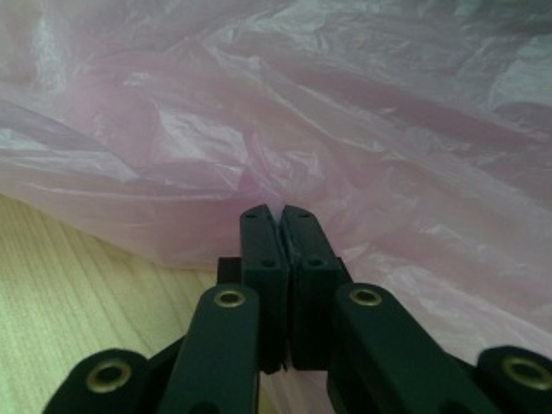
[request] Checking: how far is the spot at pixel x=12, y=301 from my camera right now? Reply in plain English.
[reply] Maybe 101 millimetres.
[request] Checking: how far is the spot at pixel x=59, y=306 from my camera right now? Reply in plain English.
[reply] Maybe 103 millimetres.
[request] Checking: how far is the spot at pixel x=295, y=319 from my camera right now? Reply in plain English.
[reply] Maybe 78 millimetres.
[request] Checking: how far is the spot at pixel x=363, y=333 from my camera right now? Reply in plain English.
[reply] Maybe 61 millimetres.
